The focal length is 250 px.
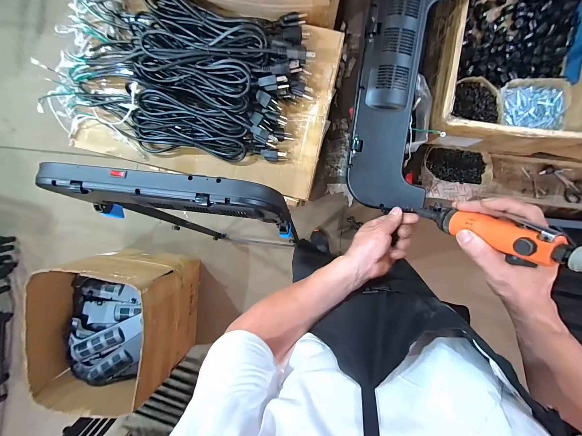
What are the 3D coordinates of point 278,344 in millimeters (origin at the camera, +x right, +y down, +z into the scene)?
(-20, 205, 401)

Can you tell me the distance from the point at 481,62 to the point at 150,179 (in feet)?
2.815

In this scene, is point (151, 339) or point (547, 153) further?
point (151, 339)

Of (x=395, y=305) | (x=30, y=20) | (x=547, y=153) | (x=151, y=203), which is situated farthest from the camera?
(x=30, y=20)

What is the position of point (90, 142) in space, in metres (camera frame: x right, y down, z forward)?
(-0.443, -0.167, 0.545)

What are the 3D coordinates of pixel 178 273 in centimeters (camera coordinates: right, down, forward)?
(-58.2, 28.8, 127.5)

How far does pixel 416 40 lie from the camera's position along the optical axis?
494 mm

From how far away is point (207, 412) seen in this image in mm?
249

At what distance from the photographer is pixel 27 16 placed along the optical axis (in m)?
1.448

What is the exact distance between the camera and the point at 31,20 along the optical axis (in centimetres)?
145.2

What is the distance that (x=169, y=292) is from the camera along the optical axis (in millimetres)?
1193

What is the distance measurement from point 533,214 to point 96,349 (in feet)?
5.471

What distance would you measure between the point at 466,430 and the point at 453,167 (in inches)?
25.86

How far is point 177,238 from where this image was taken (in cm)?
153.8

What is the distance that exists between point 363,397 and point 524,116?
788 millimetres

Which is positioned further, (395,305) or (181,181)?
(181,181)

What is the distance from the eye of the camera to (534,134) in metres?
0.549

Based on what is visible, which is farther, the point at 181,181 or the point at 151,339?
the point at 151,339

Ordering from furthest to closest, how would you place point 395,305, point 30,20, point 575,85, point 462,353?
point 30,20, point 575,85, point 395,305, point 462,353

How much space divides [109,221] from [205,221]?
716mm

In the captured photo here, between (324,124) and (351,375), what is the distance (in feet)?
1.404

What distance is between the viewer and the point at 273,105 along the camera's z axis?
47.2 cm

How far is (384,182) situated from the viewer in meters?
0.523
